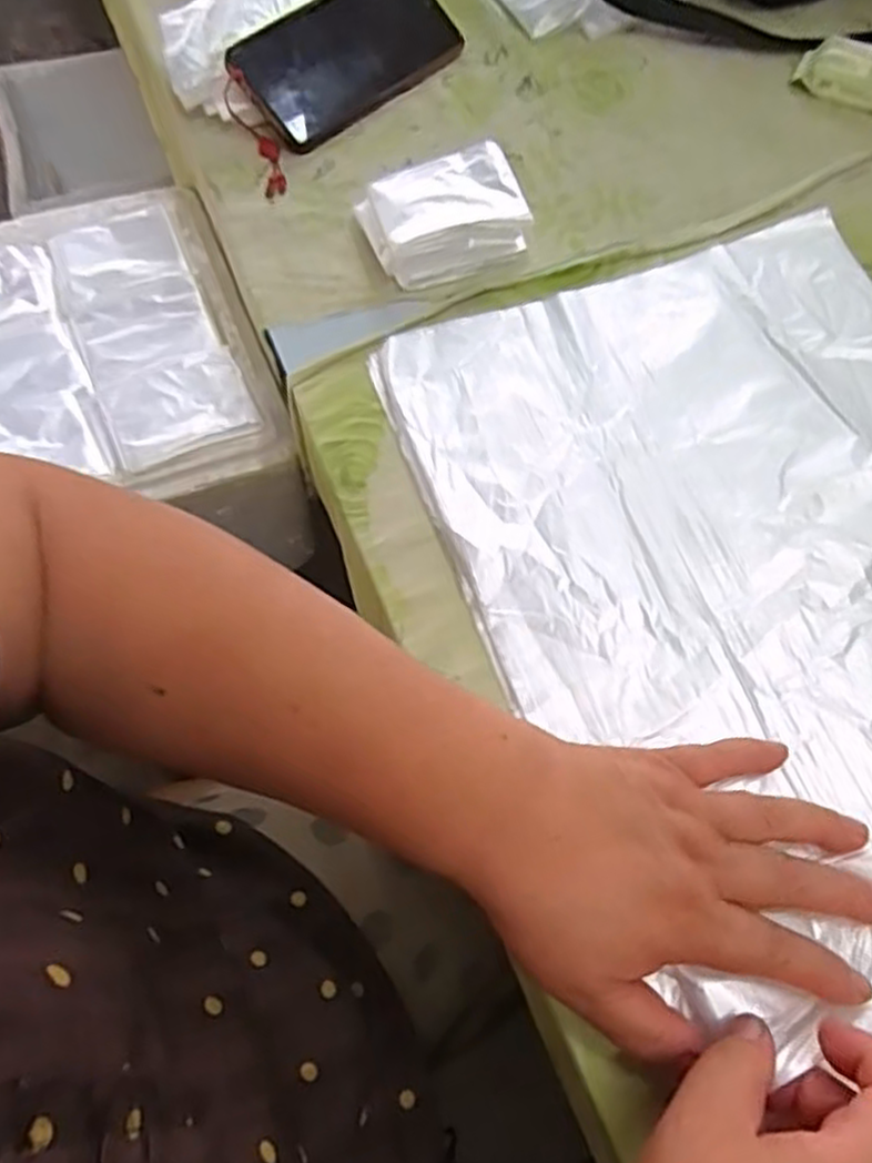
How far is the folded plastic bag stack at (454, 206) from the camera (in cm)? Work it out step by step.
Edge pixels: (370, 248), (521, 190)
True size ≈ 10.0 cm
Size in the image = √((521 - 370)² + (248 - 190)²) = 162 px
Focal length ≈ 830 px
Depth = focal length × true size / size in the image = 830 × 10.0 / 162 = 51.2 cm
